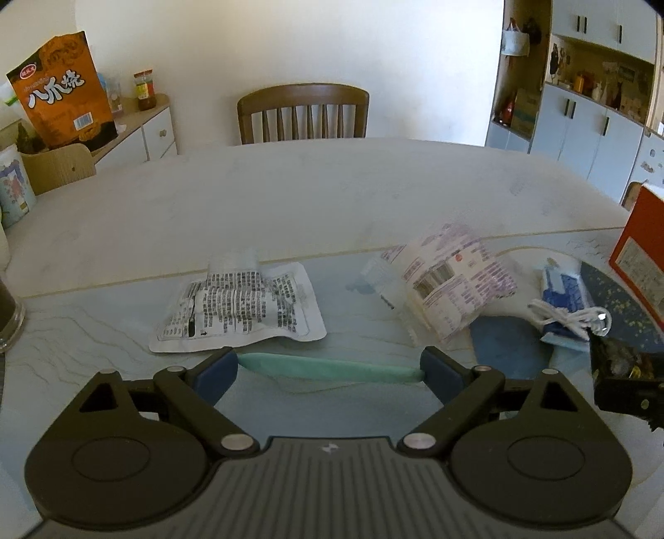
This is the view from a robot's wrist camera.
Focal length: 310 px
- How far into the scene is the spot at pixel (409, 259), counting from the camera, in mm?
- 183 millimetres.
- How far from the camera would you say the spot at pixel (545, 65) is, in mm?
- 1574 millimetres.
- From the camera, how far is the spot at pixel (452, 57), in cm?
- 90.7 centimetres.
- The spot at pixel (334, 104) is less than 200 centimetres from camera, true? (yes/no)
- Yes.
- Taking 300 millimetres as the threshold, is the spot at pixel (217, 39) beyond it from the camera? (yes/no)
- Yes.
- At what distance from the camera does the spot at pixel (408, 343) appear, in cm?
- 18.5 centimetres.
